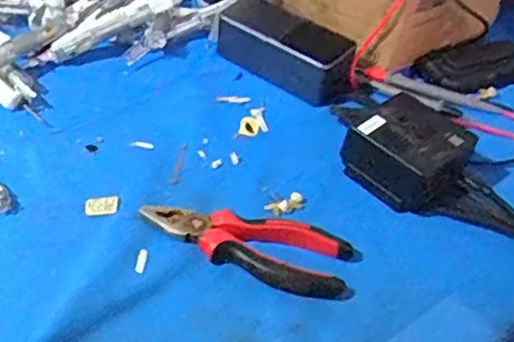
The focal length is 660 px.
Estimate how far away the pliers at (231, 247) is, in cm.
48.2
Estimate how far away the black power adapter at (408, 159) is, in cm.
52.6
